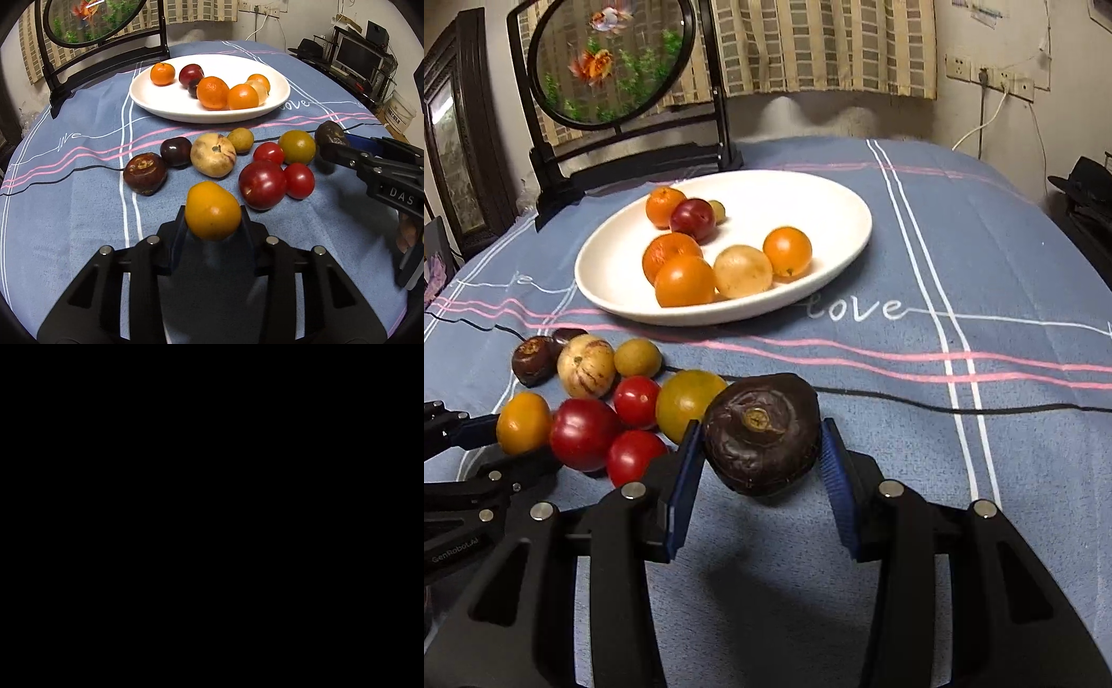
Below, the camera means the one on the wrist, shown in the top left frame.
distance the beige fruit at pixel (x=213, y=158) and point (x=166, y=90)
Around 18 cm, point to point.
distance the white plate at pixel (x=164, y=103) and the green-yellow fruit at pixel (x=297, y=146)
Around 19 cm, point to point.
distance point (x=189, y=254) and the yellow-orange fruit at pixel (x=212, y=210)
Around 4 cm, point to point.
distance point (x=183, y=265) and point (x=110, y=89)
Around 36 cm, point to point.
